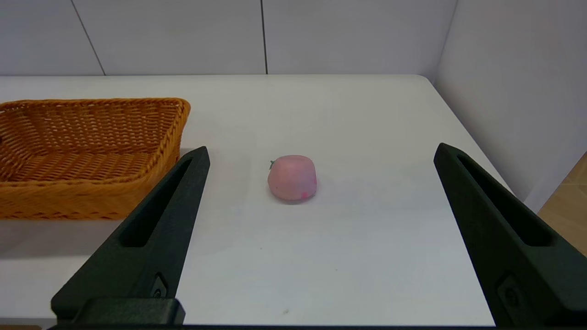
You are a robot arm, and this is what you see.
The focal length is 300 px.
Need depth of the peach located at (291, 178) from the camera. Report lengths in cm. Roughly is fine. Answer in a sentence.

From where the picture was taken, the peach located at (291, 178) is about 38 centimeters away.

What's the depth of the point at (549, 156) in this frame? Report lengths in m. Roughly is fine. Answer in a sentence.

The point at (549, 156) lies at roughly 0.38 meters from the camera.

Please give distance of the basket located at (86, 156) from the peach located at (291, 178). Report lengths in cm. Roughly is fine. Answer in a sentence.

The segment joining the basket located at (86, 156) and the peach located at (291, 178) has a length of 35 centimeters.

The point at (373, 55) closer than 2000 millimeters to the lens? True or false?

true

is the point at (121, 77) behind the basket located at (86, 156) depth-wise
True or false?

true

